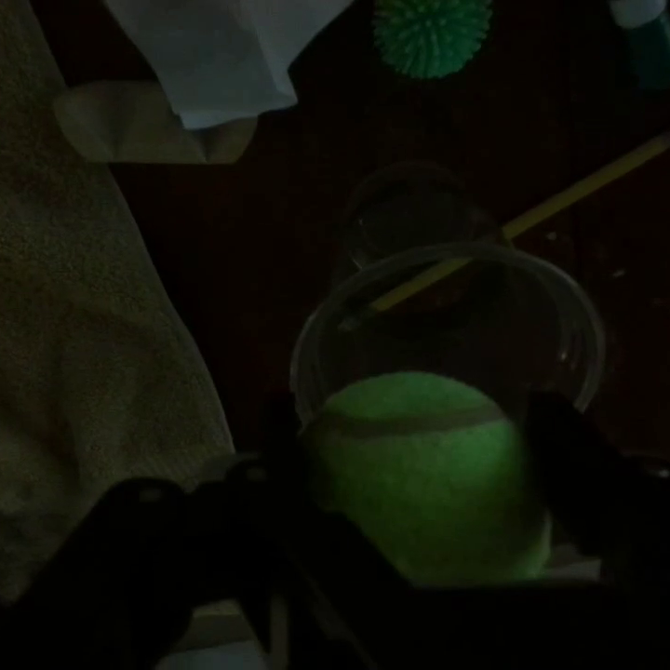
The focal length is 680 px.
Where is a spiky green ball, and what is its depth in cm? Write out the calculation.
Position in the image: (430, 31)
Edge pixels: (375, 39), (483, 39)
Size in the image = 483 - 375 = 108 px
True size ≈ 3.5 cm
Distance from the camera = focal length · true size / size in the image = 680 · 3.5 / 108 = 22.0 cm
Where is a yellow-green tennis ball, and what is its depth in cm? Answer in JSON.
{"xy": [413, 443], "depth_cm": 14.1}
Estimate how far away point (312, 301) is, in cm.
32.3
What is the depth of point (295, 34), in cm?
21.6
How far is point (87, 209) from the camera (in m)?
0.28
